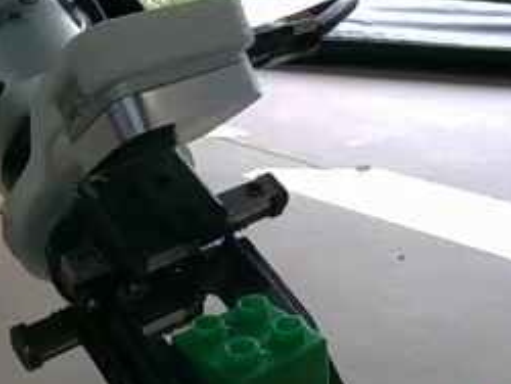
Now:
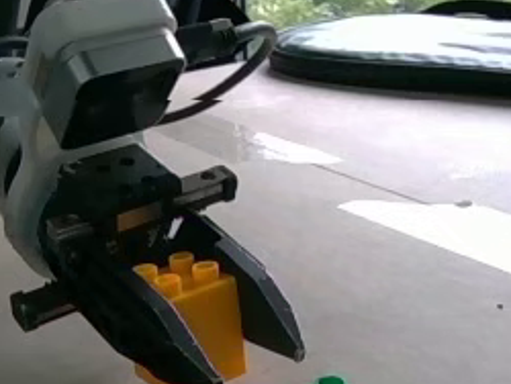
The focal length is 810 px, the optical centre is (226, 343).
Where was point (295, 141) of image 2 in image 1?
hidden
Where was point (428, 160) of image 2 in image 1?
[324, 129]
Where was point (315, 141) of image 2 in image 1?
hidden
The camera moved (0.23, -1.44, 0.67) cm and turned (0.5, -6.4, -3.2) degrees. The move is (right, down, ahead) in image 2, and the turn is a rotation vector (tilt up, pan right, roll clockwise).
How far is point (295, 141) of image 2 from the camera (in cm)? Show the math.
Match in image 1: hidden, so can't triangulate
Depth by eye ≈ 57.3 cm
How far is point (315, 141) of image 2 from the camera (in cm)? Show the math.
Match in image 1: hidden, so can't triangulate
Depth by eye ≈ 57.0 cm
